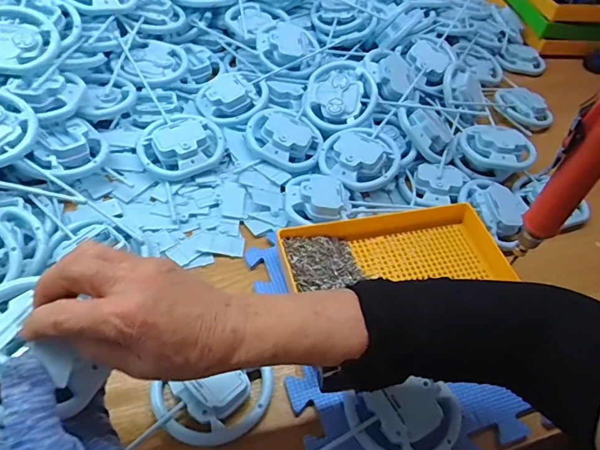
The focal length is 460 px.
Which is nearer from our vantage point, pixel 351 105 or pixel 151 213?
pixel 151 213

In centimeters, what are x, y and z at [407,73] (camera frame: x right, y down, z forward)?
(16.7, -23.5, 70.9)

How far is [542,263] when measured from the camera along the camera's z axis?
1.925 feet

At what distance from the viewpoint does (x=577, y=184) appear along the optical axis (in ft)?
1.340

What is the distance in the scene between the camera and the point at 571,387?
31.4 cm

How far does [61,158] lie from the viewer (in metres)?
0.547

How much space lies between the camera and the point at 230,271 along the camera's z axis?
523mm

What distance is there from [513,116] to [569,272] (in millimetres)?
336

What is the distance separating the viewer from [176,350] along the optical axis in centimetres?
28.6

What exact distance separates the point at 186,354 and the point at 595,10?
4.004 ft

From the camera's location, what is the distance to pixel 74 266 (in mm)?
286

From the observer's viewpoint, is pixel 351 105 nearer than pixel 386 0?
Yes

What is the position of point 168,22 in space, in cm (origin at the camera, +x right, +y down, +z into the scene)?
(-20.5, -31.7, 74.0)

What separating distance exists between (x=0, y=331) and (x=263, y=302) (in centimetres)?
16.4

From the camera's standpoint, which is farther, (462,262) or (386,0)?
(386,0)

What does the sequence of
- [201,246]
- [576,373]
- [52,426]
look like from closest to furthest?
[52,426]
[576,373]
[201,246]

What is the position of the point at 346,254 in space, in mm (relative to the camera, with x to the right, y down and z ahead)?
(53, 34, 523)

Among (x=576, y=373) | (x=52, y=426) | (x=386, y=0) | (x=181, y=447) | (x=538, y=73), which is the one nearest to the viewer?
(x=52, y=426)

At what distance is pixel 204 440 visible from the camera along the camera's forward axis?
1.284ft

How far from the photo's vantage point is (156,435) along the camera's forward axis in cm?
40.3

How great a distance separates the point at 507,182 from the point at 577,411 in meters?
0.471

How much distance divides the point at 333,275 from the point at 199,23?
52.6 centimetres

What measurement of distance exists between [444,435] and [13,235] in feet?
1.455
